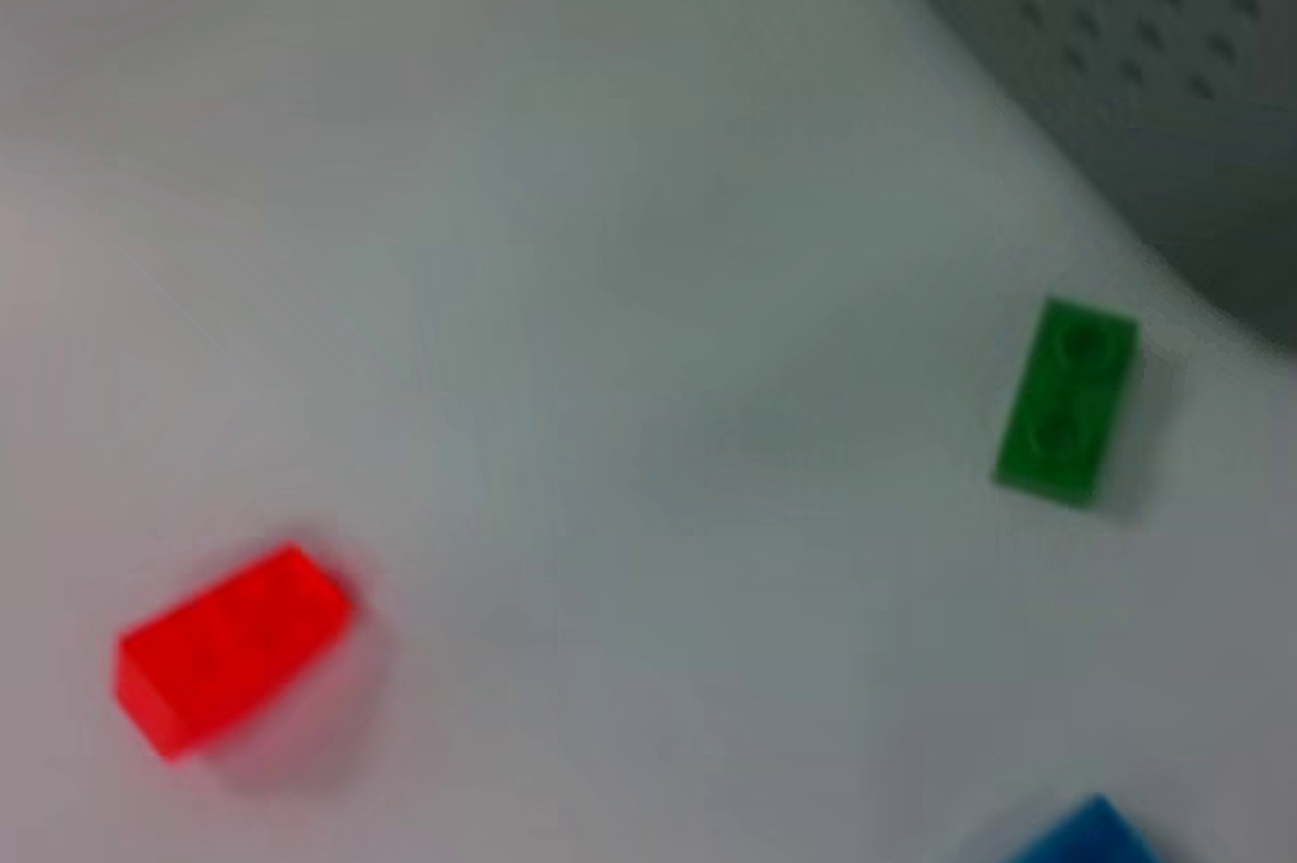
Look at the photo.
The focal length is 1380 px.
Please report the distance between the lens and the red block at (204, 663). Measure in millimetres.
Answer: Roughly 213 mm.
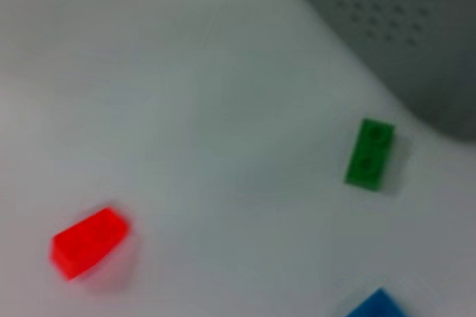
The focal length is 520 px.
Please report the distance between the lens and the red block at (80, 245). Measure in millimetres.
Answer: Roughly 242 mm.
